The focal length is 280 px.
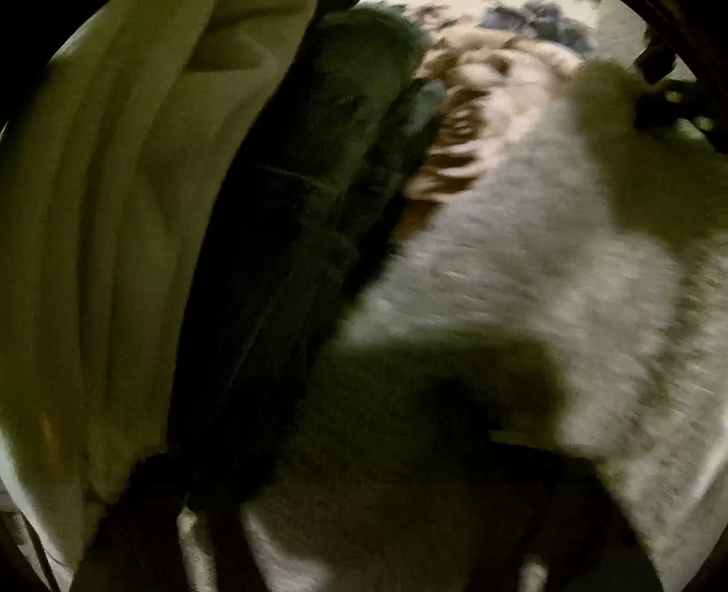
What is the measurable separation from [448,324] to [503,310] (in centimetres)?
2.4

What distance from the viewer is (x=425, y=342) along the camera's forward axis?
0.114 metres

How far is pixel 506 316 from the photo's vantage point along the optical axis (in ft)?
0.339

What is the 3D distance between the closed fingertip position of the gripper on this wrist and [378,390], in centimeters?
1.5

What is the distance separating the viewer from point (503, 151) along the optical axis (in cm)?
10.6

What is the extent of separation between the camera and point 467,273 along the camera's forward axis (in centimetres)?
11.0

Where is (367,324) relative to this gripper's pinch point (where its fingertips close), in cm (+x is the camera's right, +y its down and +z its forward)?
(0.1, -2.8, -0.8)

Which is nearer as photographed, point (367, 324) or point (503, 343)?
point (503, 343)

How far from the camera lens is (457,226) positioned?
0.369ft

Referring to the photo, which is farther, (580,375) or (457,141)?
(457,141)

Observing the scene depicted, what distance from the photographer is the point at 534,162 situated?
0.100 m

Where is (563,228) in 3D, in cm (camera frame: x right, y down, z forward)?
(8.7, -3.5, 9.5)

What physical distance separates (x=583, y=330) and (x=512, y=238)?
5.1 cm

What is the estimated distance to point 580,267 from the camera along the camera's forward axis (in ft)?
0.303

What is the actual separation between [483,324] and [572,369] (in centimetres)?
4.6

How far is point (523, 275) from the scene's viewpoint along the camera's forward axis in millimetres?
102

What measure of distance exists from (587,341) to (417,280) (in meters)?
0.082

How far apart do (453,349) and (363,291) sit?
0.154ft

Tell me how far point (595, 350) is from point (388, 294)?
0.097 metres

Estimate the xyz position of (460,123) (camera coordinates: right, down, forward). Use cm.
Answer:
(5.0, -9.8, 11.7)

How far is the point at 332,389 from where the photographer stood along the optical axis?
12.3cm

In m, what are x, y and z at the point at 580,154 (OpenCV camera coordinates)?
(0.107, -0.077, 0.090)
